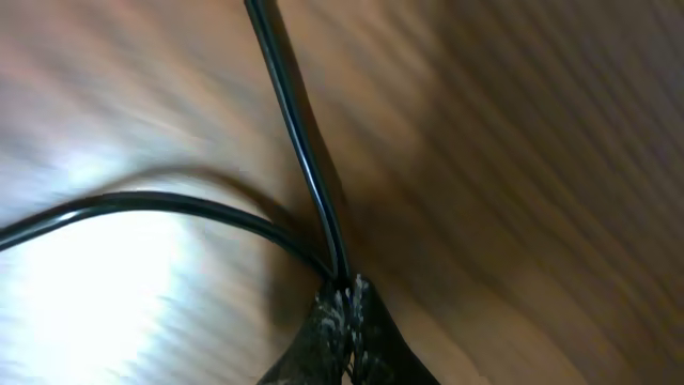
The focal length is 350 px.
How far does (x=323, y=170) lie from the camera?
9.5cm

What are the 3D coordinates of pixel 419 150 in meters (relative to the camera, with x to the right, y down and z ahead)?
(0.023, -0.012, 0.098)

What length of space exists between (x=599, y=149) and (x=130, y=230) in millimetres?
139

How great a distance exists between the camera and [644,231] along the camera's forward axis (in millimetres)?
117

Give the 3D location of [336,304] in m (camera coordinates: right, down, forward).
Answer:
(-0.001, 0.026, 0.080)

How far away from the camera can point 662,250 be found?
120 mm

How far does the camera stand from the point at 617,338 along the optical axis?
0.12 meters

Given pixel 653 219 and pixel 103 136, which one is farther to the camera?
pixel 653 219

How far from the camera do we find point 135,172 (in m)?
0.09

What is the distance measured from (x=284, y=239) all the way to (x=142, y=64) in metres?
0.06

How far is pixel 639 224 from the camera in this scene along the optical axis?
0.380 feet

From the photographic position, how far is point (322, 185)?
0.306 feet

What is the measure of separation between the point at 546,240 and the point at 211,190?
0.10 meters

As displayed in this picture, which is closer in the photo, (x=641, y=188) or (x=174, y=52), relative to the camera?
(x=174, y=52)

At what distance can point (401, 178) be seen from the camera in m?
0.10

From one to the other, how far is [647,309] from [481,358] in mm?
65

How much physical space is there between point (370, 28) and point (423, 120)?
1.11 inches

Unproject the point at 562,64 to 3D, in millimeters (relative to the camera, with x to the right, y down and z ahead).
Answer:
(65, -37, 100)

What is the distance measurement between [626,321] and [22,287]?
19.0cm

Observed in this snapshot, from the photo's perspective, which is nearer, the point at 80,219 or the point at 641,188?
the point at 80,219

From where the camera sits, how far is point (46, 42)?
7.8 centimetres
